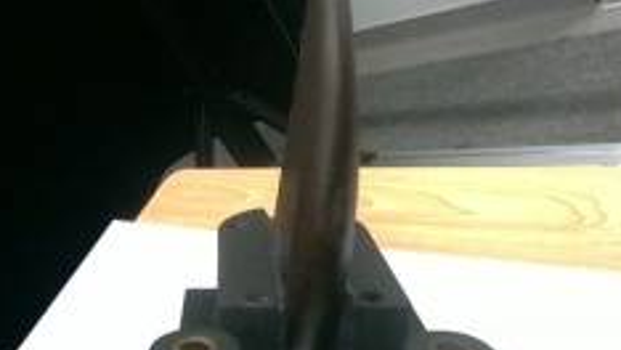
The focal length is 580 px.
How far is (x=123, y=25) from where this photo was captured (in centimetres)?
136.4

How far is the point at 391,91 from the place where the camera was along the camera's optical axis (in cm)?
178.1

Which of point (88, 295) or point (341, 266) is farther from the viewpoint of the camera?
point (88, 295)

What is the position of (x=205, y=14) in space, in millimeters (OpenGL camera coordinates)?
(-259, 391, -1429)

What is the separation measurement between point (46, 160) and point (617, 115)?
124.0cm

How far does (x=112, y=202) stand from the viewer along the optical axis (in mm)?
1347

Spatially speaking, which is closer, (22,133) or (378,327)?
(378,327)

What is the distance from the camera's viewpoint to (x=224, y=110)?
157.7cm

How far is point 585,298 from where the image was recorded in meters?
0.325

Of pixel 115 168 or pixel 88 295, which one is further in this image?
pixel 115 168

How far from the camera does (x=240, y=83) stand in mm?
1576

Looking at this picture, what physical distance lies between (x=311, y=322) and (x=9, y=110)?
123.4cm

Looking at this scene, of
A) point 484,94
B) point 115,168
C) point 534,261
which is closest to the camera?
point 534,261

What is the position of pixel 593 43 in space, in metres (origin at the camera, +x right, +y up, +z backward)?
(0.684, 0.317, -1.547)

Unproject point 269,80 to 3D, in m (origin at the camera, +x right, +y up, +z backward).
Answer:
(-0.112, 0.245, -1.545)

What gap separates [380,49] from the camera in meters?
1.970

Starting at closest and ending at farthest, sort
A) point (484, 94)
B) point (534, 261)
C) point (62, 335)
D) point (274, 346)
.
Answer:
point (274, 346) → point (534, 261) → point (62, 335) → point (484, 94)

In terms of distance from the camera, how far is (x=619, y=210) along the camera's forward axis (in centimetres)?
38.1

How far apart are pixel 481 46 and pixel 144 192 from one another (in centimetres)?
103.1

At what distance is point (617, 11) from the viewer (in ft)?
5.237

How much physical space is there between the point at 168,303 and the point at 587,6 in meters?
1.558

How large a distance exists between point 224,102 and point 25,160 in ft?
1.857

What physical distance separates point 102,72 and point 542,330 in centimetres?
121.5
